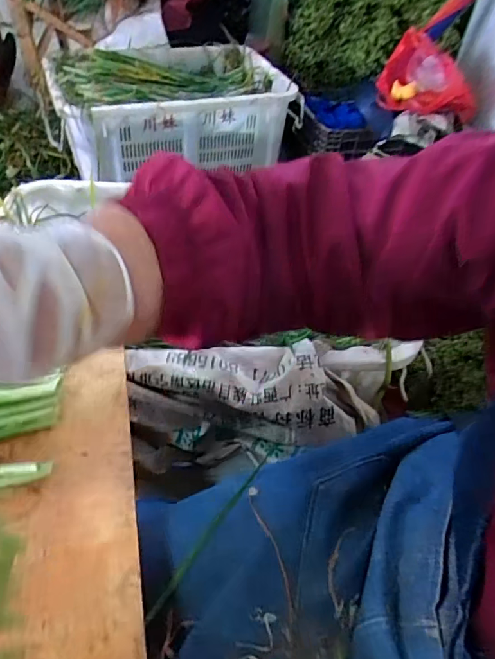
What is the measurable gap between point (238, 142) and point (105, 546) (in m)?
1.23

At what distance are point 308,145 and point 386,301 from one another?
1.24 m

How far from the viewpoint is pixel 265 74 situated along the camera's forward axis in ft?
4.42

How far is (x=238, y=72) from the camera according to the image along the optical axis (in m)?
1.42

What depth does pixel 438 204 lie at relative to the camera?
0.704ft

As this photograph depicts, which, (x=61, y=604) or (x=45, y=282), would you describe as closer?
(x=45, y=282)

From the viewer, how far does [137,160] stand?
49.86 inches

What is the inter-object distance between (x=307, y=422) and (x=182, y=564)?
0.889ft

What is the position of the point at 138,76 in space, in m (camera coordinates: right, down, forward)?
(-0.313, -0.728, 1.320)

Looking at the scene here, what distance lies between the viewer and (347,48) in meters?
1.42

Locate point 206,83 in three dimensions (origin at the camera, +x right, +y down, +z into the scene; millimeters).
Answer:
(-126, -760, 1415)

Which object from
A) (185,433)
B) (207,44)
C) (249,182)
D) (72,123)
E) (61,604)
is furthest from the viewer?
(207,44)

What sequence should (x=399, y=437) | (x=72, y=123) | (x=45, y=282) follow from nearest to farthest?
(x=45, y=282), (x=399, y=437), (x=72, y=123)

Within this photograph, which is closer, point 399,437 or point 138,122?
point 399,437

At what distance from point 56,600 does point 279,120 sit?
1287 millimetres

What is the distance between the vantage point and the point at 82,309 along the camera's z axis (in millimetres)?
178

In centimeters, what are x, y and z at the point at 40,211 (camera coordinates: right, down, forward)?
(-40.7, -23.2, 90.3)

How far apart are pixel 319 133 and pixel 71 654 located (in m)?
1.33

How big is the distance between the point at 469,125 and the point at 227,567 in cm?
139.2

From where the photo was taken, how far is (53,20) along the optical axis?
5.110ft

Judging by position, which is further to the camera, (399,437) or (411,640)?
(399,437)

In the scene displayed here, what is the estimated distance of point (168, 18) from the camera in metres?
1.38

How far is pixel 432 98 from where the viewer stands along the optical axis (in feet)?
4.12
